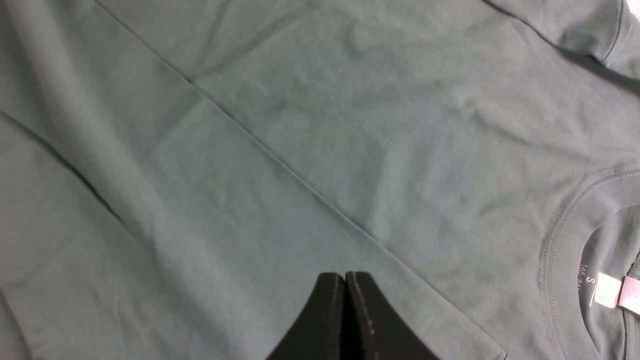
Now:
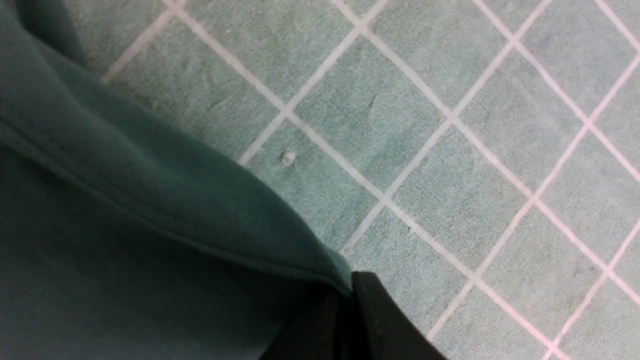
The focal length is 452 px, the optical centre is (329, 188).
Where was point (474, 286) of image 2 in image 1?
out of view
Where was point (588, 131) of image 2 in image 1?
out of view
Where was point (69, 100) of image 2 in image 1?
out of view
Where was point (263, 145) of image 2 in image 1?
out of view
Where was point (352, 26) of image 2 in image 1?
out of view
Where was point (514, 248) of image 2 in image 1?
out of view
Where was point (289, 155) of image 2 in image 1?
out of view
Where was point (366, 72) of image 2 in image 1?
out of view
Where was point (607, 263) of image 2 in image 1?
out of view
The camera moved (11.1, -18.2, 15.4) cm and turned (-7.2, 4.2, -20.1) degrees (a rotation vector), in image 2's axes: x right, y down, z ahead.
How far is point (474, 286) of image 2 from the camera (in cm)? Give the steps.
Match in image 1: out of view, so can't triangulate
Depth: about 17.7 cm
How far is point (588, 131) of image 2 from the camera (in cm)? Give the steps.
Match in image 1: out of view, so can't triangulate
Depth: about 18.8 cm
